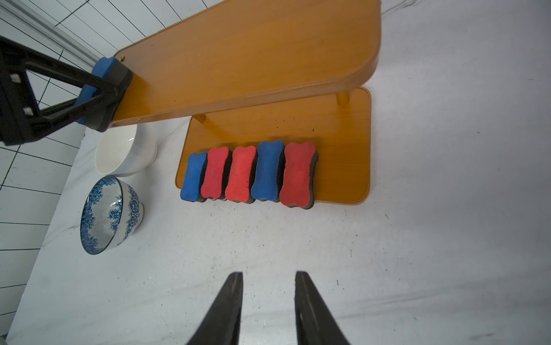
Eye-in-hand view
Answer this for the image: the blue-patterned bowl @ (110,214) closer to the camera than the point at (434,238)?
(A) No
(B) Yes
A
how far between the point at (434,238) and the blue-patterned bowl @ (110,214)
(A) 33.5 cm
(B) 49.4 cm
B
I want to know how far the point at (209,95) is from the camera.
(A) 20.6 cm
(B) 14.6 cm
B
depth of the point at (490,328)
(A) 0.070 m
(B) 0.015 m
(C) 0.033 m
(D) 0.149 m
D
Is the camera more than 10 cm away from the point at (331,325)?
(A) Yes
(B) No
B
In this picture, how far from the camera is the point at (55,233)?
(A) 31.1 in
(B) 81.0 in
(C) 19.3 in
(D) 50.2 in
C
